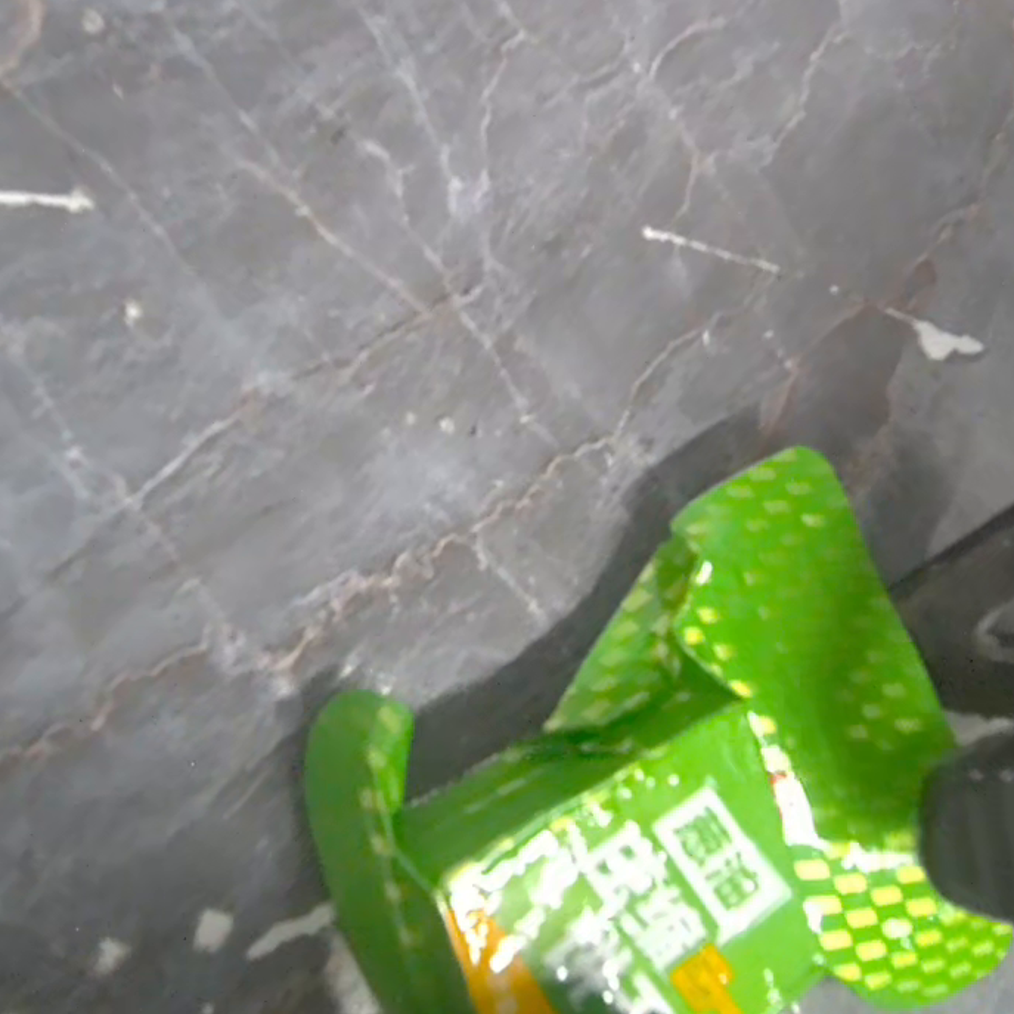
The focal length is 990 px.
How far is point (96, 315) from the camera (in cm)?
10.1
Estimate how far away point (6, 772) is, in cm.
9.2
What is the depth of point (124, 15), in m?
0.106
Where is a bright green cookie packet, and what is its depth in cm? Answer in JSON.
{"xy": [669, 861], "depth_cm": 10.1}
